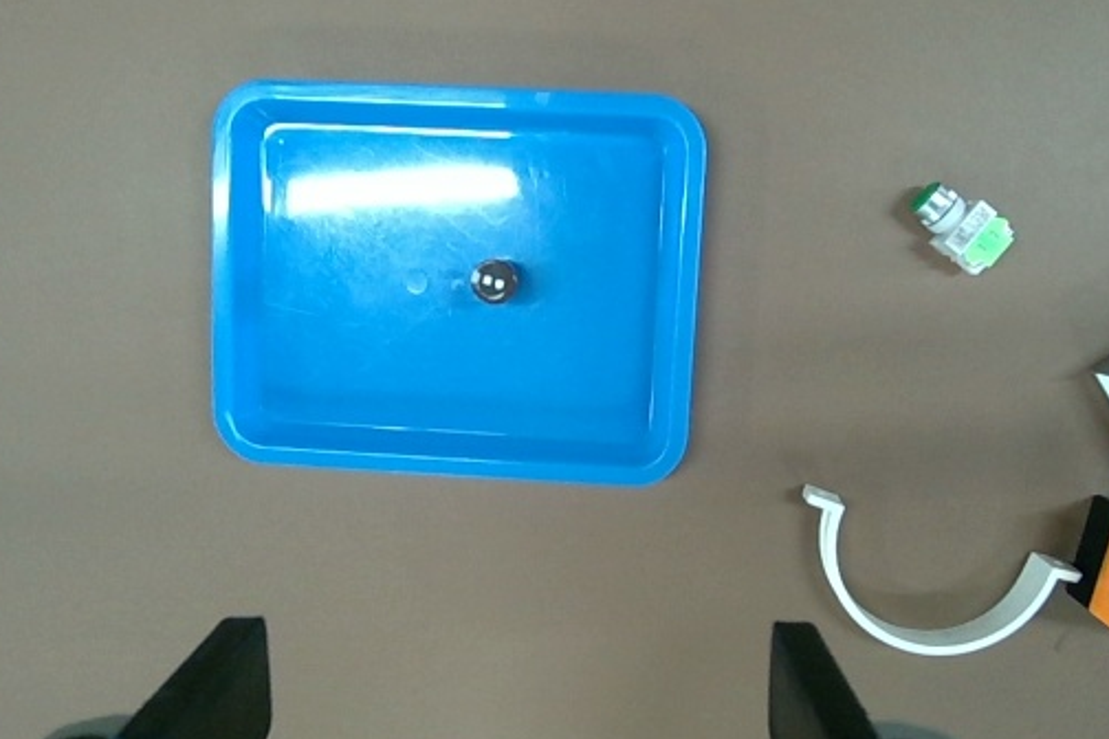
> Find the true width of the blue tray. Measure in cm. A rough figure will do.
33 cm.
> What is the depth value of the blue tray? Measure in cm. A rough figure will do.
58 cm.
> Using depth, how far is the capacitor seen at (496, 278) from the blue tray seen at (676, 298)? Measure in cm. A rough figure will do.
12 cm.
